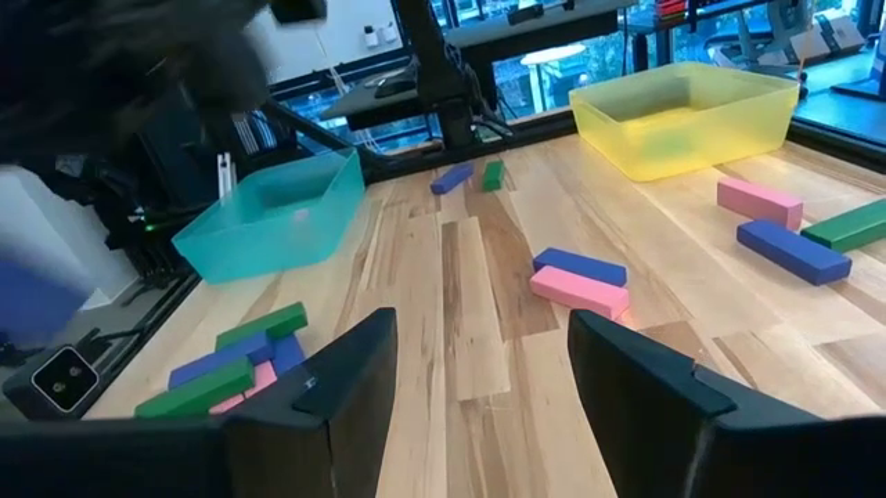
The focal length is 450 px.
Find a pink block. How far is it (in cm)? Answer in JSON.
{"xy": [579, 292], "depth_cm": 33.6}
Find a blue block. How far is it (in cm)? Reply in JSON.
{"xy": [817, 263], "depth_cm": 30.3}
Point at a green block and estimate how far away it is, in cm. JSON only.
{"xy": [853, 228], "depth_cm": 32.3}
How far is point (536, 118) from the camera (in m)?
0.801
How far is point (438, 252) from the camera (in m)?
0.480
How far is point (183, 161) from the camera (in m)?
2.563
